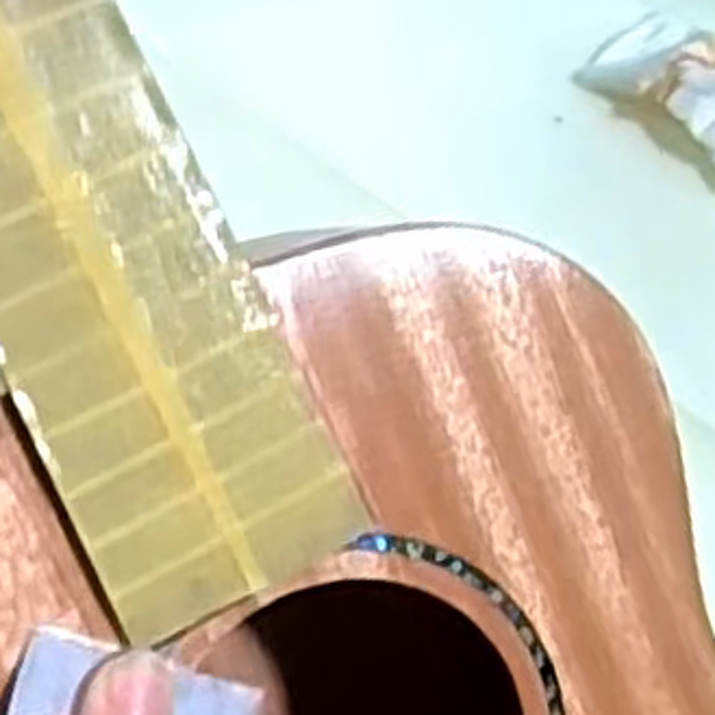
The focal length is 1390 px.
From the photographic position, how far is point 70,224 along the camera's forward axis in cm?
22.6

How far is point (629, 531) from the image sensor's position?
0.27m

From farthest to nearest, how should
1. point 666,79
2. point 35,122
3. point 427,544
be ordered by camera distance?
point 666,79, point 427,544, point 35,122

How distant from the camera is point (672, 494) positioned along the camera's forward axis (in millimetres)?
270

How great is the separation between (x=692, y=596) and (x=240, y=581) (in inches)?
3.63

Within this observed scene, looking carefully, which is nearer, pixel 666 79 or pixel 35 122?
pixel 35 122

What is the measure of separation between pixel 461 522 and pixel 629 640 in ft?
0.14

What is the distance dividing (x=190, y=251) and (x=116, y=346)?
0.02 m

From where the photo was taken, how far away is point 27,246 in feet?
0.73

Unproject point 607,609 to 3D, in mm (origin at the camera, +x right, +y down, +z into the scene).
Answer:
(47, 48, 265)

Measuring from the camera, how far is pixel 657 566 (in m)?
0.27

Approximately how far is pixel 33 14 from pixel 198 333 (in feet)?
0.19

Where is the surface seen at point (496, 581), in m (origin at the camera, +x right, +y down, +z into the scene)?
(0.026, 0.041, 0.258)

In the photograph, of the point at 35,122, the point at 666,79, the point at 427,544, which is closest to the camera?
the point at 35,122

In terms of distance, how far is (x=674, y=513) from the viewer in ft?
0.89

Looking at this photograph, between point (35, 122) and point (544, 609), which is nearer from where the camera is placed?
point (35, 122)

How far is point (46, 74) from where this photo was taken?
0.731 ft

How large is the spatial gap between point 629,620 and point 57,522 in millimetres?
110

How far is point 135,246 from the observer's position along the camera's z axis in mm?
229

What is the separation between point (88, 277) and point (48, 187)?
0.02 meters

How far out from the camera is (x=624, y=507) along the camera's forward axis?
0.871 feet

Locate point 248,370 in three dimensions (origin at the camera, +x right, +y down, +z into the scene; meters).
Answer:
(-0.018, 0.002, 0.236)
